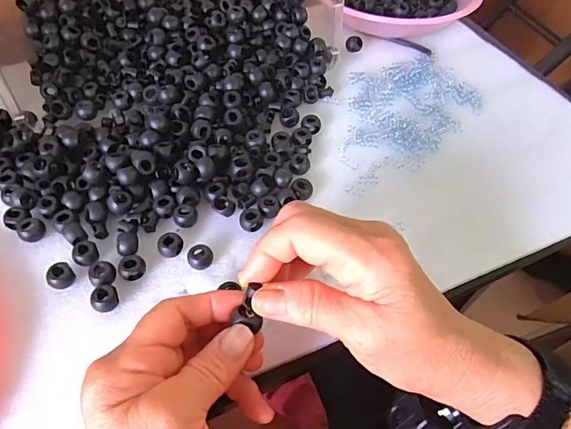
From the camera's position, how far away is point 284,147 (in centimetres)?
35.9

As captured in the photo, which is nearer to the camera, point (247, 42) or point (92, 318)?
point (92, 318)

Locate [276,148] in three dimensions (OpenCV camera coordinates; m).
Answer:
(-0.007, -0.055, 0.360)

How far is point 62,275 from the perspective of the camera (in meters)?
0.289

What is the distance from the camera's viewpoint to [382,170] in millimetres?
362

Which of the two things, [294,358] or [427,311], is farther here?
[294,358]

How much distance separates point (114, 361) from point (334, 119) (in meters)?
0.282

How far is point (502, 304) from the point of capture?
114.5cm

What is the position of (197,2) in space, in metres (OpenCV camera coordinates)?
(-0.090, -0.217, 0.442)

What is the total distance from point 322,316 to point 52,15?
1.263ft

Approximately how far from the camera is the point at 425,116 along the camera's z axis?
0.400m

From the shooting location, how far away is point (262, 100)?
1.299 feet

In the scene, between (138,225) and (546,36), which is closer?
(138,225)

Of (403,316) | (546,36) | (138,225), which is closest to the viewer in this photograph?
(403,316)

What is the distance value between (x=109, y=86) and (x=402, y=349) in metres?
0.340

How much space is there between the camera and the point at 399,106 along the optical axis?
1.340 feet

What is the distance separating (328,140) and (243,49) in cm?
12.2

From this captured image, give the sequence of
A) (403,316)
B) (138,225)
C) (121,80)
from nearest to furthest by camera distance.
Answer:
1. (403,316)
2. (138,225)
3. (121,80)

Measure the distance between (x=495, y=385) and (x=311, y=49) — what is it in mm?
334

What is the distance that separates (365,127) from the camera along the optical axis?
39.2 centimetres

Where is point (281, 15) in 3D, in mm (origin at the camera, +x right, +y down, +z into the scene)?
(-4, -202, 439)

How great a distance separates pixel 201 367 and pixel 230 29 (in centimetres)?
32.9

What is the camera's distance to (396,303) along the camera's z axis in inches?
7.64
